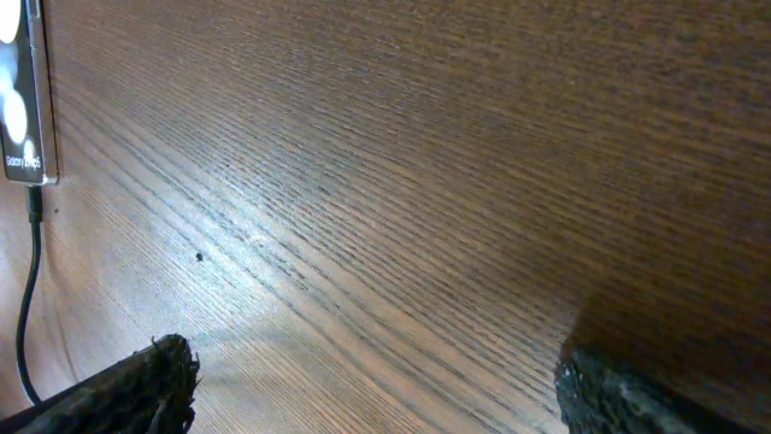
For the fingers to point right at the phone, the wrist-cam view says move up.
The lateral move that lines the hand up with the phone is 9.3 inches left.
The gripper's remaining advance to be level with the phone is 7.1 inches.
